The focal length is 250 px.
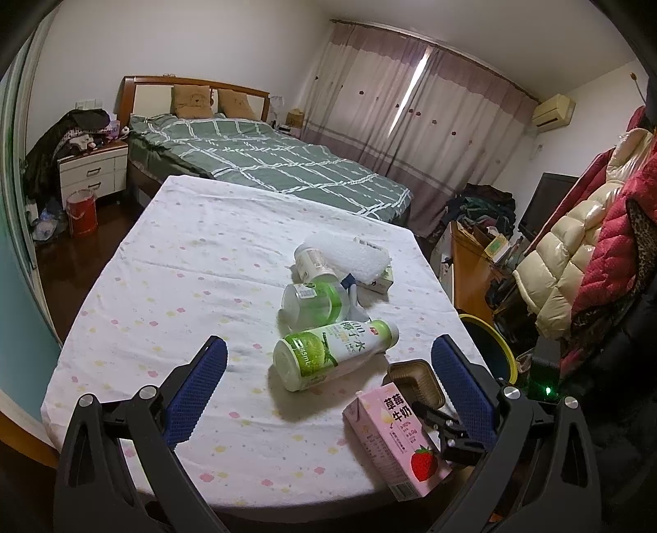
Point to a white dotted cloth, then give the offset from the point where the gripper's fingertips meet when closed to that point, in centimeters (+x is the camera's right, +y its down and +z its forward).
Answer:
(185,287), offset (-18.3, -1.3, 16.2)

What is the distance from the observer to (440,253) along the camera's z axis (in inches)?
79.02

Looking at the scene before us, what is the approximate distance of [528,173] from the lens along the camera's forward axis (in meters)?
2.126

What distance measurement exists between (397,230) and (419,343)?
1.241ft

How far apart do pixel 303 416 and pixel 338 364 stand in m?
0.066

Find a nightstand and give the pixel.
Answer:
(90,171)

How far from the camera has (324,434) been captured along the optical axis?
0.693 ft

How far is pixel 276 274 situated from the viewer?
0.382 metres

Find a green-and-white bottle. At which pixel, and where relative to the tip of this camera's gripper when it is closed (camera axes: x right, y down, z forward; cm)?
[333,353], offset (0.8, 4.6, 10.6)

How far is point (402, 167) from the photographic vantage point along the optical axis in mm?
2979

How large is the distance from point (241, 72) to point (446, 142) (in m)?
2.616

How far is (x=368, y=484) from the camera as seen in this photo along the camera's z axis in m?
0.176

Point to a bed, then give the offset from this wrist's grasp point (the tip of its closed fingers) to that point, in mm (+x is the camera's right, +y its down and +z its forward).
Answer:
(266, 163), offset (-379, -721, 1356)

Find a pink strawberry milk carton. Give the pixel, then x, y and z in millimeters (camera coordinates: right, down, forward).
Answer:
[394, 434], at (62, 149, 188)

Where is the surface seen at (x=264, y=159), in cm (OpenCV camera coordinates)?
(-41.3, -74.8, 155.0)

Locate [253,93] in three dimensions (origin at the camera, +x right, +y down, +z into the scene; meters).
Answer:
(-0.875, -2.149, 2.427)

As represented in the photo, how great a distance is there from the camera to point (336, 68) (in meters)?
2.735

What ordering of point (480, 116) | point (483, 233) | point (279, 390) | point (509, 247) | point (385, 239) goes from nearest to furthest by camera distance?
point (279, 390) < point (385, 239) < point (509, 247) < point (483, 233) < point (480, 116)

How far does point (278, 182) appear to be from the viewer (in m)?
1.261

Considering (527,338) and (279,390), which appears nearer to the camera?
(279,390)

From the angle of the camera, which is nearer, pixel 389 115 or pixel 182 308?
pixel 182 308

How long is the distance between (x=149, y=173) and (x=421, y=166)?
2.952m
